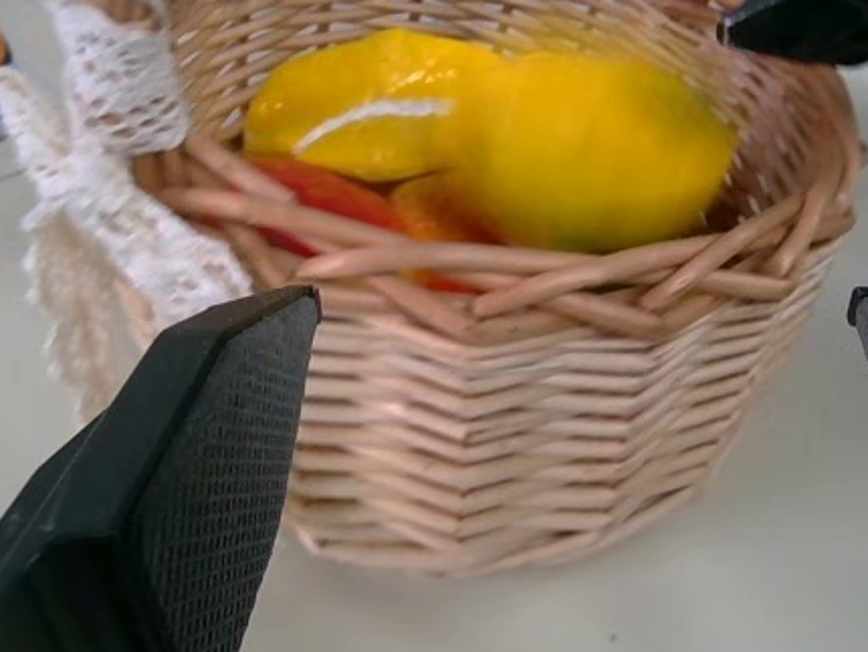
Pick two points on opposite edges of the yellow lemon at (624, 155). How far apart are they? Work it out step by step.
Real size ≈ 8.6 cm
Opposite edges: (450, 140), (727, 165)
Size in pixels = sqrt((727 - 450)^2 + (165 - 140)^2) = 278 px
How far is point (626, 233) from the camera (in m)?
0.21
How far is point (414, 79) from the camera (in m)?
0.26
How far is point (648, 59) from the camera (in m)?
0.28
